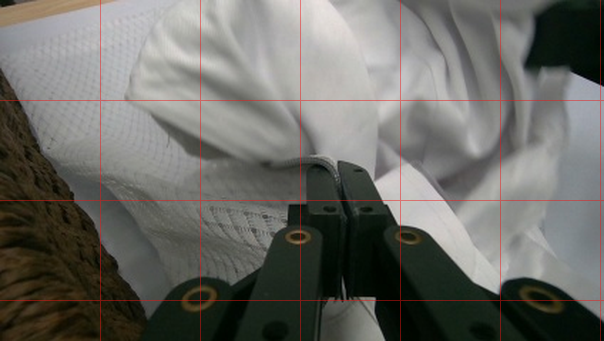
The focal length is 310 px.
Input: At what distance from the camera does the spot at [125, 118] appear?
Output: approximately 0.227 meters
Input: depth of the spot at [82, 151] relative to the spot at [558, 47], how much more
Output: approximately 0.097 meters
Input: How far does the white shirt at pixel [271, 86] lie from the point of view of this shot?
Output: approximately 0.117 meters
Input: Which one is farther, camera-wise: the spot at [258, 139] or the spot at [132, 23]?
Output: the spot at [132, 23]
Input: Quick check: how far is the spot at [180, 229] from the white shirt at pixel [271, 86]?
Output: approximately 0.077 meters
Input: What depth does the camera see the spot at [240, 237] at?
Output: approximately 0.126 meters
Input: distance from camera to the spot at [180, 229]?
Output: approximately 0.141 meters
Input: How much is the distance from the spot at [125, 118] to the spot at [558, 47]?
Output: approximately 0.250 meters
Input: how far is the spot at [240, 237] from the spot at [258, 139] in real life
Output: approximately 0.041 meters
